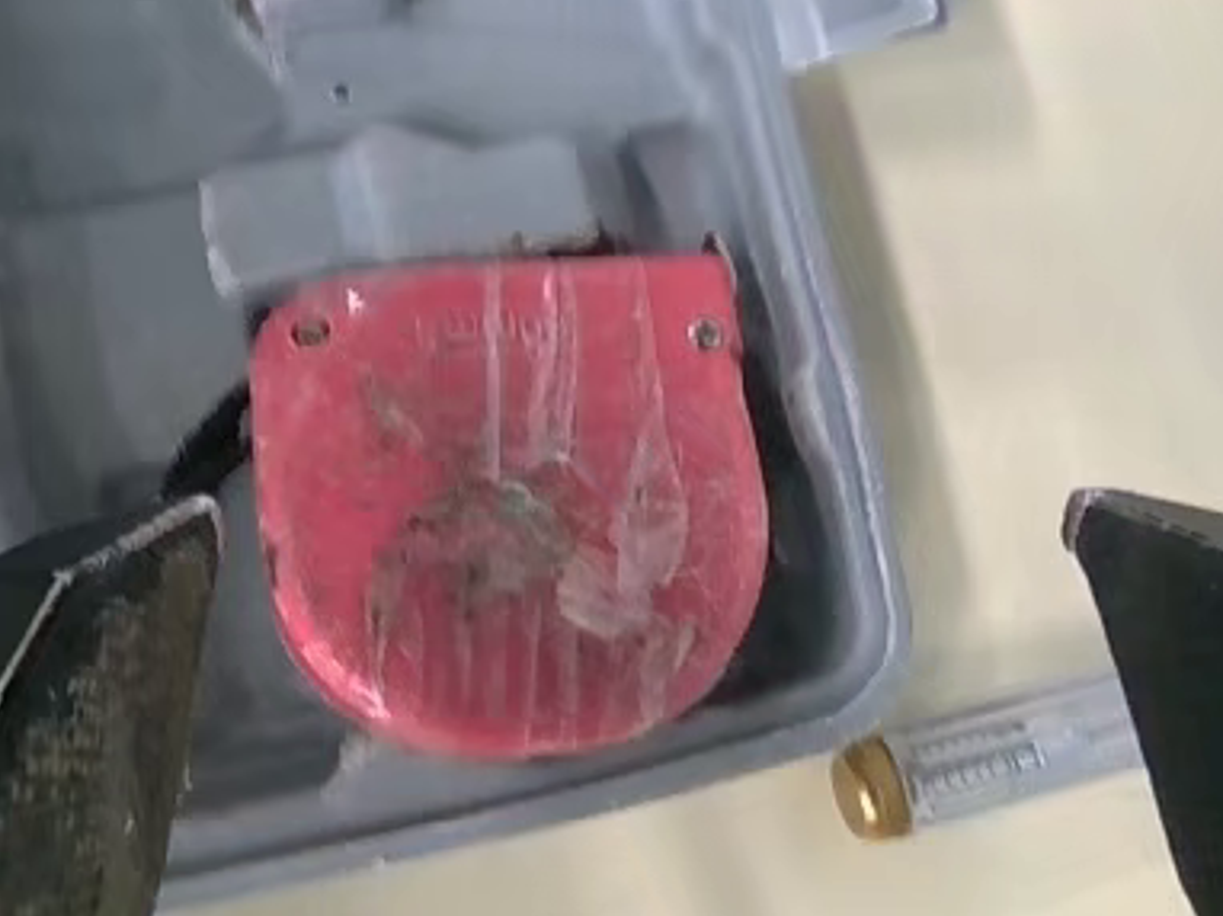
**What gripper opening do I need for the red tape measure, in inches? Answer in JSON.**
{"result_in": 2.4}

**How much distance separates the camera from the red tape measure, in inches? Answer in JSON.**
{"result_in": 5.8}

